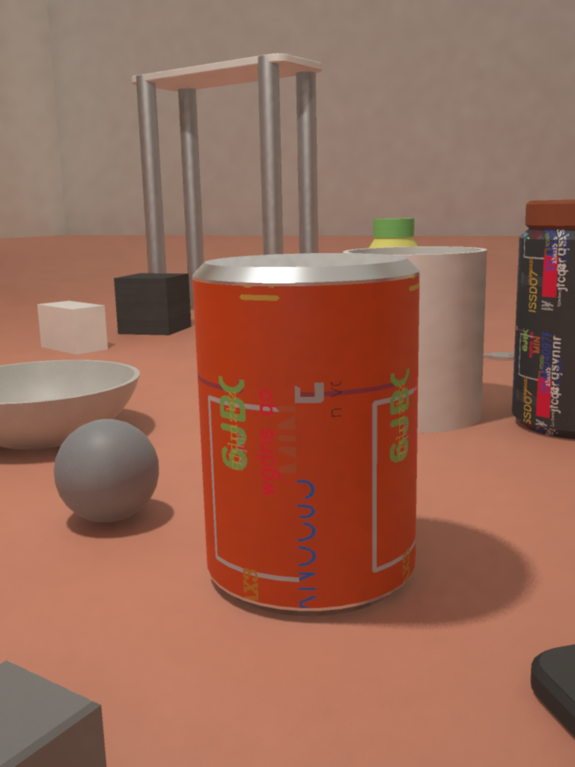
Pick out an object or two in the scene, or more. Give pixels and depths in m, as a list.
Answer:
- can [308, 427]: 0.228 m
- cube [153, 303]: 0.798 m

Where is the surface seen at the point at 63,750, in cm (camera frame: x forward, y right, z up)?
(15.0, -4.4, -7.1)

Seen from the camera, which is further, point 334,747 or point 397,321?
point 397,321

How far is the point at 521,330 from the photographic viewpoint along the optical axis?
1.412 feet

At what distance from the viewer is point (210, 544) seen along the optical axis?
25.9cm

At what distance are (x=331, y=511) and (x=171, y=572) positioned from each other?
0.08 meters

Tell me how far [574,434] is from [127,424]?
241mm

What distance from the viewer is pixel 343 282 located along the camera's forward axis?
220 mm

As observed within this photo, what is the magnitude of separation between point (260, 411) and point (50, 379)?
0.30m

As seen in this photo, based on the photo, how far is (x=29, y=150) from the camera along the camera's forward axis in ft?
13.74

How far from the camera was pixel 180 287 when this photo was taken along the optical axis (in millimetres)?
825

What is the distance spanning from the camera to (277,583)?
24.1cm

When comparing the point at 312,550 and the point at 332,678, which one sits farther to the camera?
the point at 312,550

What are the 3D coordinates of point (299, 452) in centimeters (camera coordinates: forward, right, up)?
(22.9, 0.3, -2.0)

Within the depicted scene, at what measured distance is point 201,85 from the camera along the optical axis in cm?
91.9

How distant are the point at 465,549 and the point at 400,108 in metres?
3.06

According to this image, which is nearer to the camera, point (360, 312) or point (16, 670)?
point (16, 670)

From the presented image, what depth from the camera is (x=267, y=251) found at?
2.725 ft
